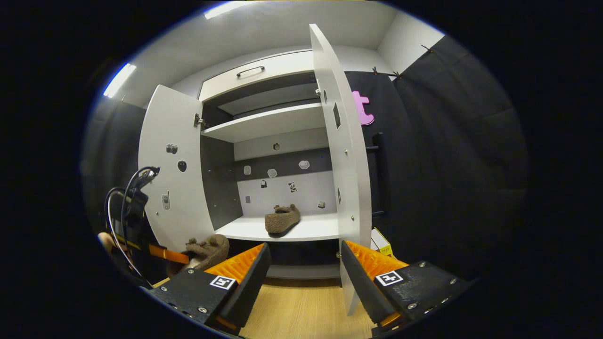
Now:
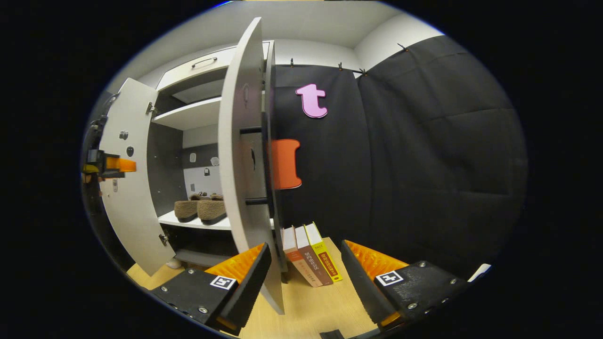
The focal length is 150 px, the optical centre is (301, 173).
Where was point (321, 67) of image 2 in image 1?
[357, 73]
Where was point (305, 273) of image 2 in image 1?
hidden
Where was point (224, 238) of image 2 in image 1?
[283, 248]
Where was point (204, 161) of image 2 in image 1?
[260, 173]
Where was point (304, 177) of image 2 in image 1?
hidden
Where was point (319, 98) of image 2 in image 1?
[364, 104]
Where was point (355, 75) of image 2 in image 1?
[391, 79]
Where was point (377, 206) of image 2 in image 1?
[425, 210]
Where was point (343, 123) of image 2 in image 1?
[390, 129]
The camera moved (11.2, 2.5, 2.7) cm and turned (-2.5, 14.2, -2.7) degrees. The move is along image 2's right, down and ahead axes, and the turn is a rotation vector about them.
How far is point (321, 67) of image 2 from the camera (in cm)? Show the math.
Match in image 1: (357, 73)
Lens distortion: too large to triangulate
Depth: about 89.1 cm
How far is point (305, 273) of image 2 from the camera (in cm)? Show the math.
Match in image 1: hidden, so can't triangulate
Depth: about 40.7 cm
